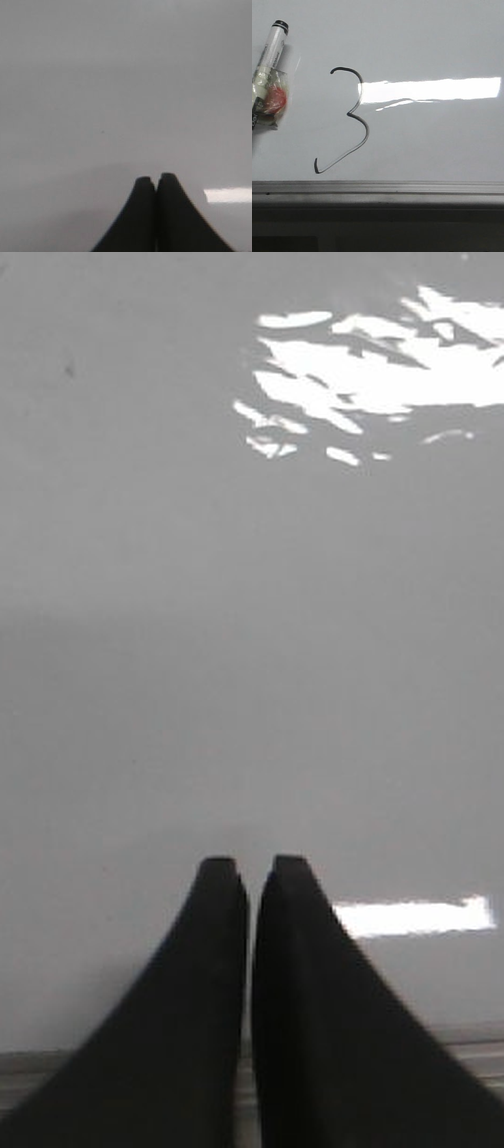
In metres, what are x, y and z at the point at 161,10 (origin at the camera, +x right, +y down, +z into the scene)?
(0.016, -0.053, 0.167)

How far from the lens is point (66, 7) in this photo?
0.563 feet

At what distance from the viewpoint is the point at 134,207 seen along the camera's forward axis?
9.5 cm

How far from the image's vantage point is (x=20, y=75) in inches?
6.77

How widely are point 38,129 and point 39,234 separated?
4.4 centimetres

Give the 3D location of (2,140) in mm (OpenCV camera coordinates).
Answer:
(-54, 6, 171)

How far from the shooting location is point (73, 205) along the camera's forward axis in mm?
166

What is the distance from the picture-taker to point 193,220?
3.43 inches

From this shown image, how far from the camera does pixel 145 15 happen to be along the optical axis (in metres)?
0.17

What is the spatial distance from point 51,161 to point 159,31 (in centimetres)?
7.5

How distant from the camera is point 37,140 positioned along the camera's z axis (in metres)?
0.17

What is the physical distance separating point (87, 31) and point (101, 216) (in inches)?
3.22

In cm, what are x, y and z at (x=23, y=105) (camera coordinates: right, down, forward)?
(-4.5, -1.0, 17.1)

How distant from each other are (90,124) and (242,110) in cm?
6.7

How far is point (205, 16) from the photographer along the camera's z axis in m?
0.17

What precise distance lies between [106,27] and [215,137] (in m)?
0.07

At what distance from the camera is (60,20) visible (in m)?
0.17

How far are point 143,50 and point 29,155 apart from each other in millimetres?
68
